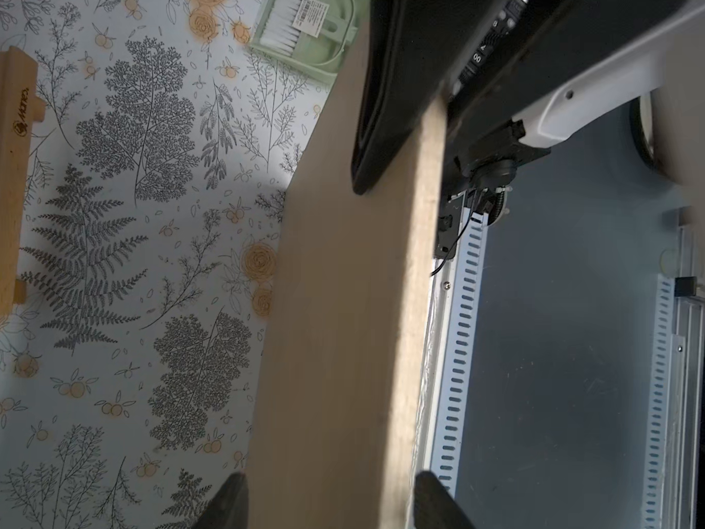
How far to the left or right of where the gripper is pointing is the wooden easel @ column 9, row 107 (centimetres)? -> Roughly 24.3 centimetres left.
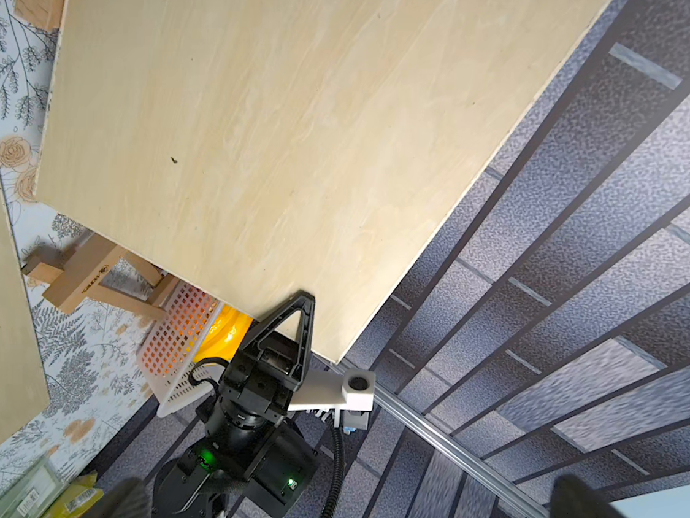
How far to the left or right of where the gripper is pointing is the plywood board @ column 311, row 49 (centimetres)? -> Roughly 2.1 centimetres left.
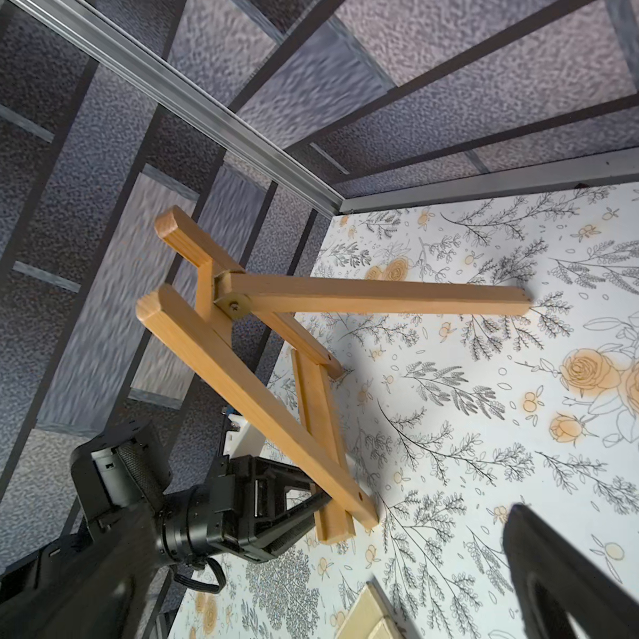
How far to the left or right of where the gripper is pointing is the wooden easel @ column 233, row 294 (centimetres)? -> Roughly 5.6 centimetres left.
